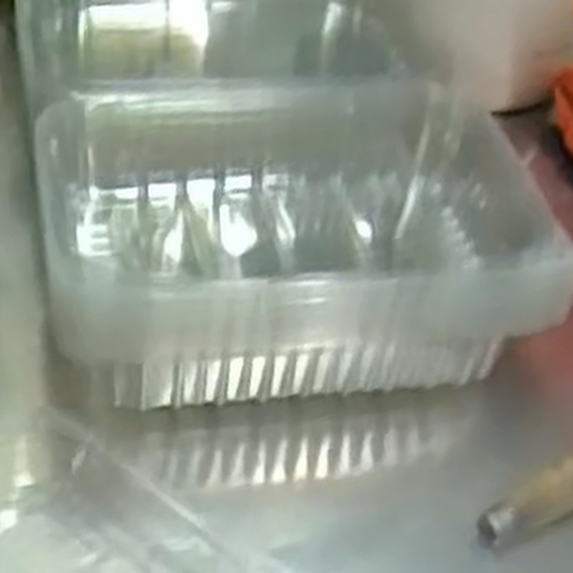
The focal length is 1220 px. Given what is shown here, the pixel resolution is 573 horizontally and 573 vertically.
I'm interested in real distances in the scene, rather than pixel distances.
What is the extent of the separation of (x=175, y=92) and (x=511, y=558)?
33.3cm

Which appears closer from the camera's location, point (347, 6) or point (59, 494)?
point (59, 494)

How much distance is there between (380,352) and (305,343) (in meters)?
0.050

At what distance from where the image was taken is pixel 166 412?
66.3cm

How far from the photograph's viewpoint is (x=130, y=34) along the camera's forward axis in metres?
0.867

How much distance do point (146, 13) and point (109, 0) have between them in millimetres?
28

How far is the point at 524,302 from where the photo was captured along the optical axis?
0.648 metres

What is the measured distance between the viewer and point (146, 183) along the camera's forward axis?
2.416 feet

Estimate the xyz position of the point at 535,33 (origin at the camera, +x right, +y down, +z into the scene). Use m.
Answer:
(0.174, -0.178, 0.879)

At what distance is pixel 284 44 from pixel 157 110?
222 millimetres

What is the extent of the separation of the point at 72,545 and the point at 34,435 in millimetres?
58

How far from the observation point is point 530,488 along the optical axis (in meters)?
0.644

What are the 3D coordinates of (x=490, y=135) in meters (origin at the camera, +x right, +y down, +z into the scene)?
(0.124, -0.092, 0.760)

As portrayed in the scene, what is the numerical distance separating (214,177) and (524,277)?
0.211 m

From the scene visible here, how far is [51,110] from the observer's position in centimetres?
70.5

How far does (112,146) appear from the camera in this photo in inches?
28.57

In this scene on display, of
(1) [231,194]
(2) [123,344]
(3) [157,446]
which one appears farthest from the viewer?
(1) [231,194]

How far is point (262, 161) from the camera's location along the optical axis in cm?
75.6

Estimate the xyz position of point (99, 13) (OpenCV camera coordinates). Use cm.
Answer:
(-13.2, -19.3, 86.2)

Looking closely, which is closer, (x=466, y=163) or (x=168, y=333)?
(x=168, y=333)

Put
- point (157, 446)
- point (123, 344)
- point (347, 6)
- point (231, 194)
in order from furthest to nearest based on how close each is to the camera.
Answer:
point (347, 6)
point (231, 194)
point (157, 446)
point (123, 344)

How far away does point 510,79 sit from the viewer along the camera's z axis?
2.948 ft

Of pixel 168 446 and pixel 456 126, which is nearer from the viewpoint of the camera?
pixel 168 446
